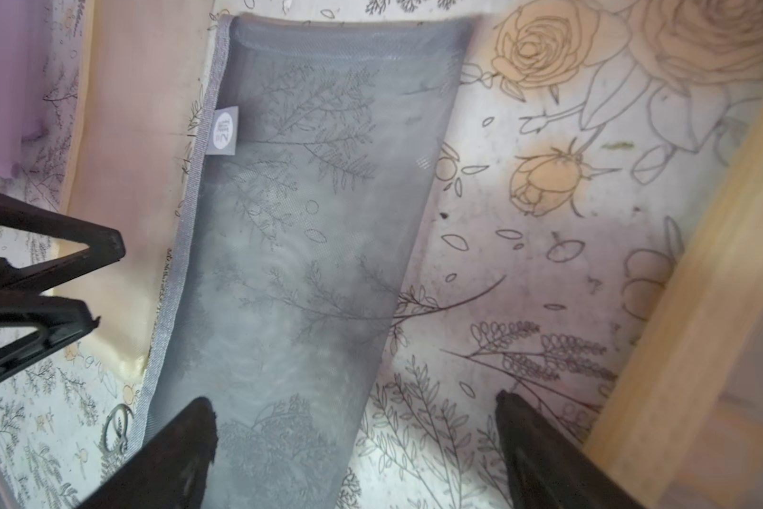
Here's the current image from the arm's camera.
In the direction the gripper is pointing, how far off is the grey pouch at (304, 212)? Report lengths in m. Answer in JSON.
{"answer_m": 0.064}
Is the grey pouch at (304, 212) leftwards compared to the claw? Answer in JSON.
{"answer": true}
